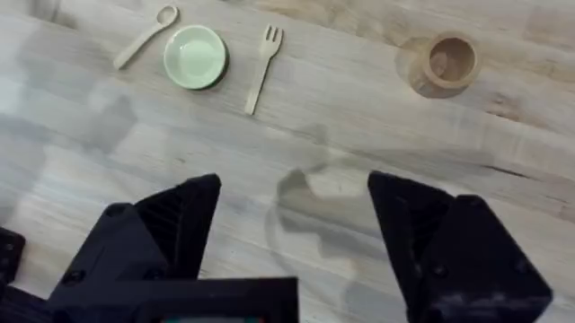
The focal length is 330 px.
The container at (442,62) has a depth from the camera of 0.377 meters.
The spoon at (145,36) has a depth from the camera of 0.423 meters.
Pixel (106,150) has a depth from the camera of 0.433 meters.
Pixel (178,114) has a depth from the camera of 0.422 meters.
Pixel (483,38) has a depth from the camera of 0.380 meters.
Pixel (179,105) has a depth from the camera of 0.422 meters.
